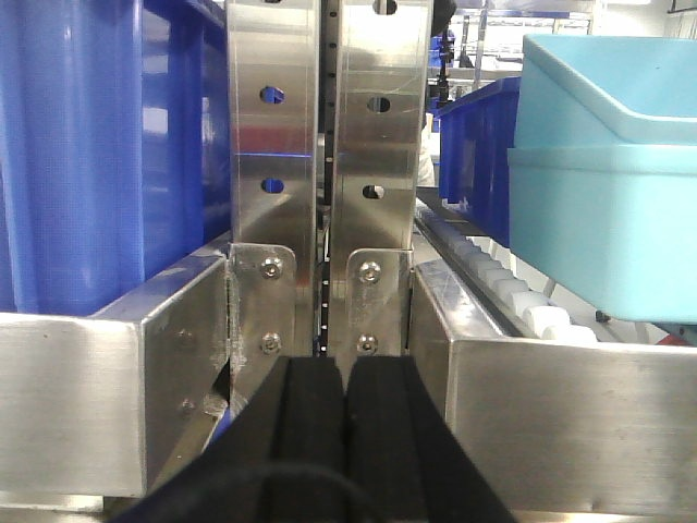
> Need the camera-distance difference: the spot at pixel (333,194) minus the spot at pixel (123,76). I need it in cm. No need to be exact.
4
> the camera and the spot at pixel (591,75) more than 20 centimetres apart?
Yes.
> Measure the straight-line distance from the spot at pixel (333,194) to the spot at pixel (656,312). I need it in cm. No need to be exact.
19
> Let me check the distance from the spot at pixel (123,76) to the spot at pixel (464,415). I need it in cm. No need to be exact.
20
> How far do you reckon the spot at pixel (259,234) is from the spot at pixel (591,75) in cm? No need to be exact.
37
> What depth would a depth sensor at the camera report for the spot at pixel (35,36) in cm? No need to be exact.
22
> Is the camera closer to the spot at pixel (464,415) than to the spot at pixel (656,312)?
Yes.
